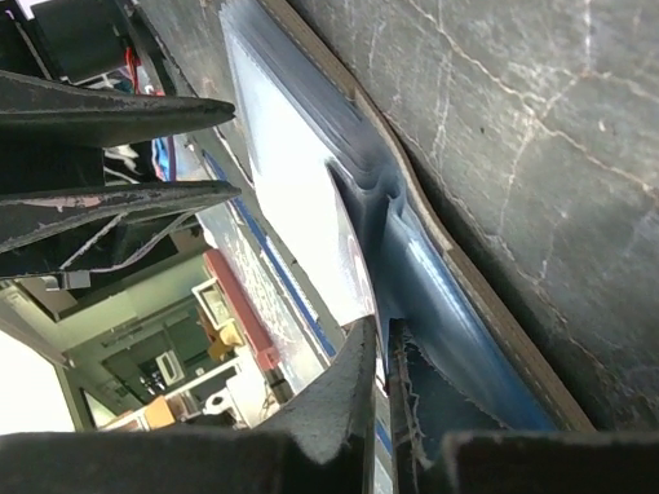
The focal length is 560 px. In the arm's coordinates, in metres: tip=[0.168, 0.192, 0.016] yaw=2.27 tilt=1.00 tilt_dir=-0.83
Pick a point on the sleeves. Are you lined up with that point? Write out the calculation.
Sleeves: at (425, 283)
Spot straight below the gripper: (422, 308)
Error right in the image ~ 0.010 m
Error up in the image ~ 0.029 m
Image right, in the arm's axes = (cos(yaw), sin(yaw)) = (cos(2.27), sin(2.27)) = (-0.644, 0.765)
Image up, in the arm's axes = (-sin(yaw), cos(yaw)) = (-0.765, -0.644)
Move = error right * image right + error up * image up = 0.010 * (-0.644, 0.765) + 0.029 * (-0.765, -0.644) = (-0.029, -0.011) m
Target = tip + move = (0.168, 0.192) + (-0.029, -0.011) = (0.139, 0.181) m
Distance to move = sqrt((-0.029)**2 + (-0.011)**2) = 0.031 m
Lined up (within 0.02 m)? 0.031 >= 0.02, so no
